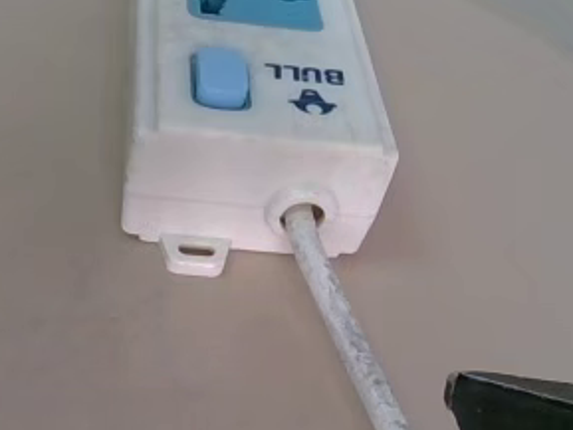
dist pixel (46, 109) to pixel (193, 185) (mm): 71
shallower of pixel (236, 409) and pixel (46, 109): pixel (236, 409)
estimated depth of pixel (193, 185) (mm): 182
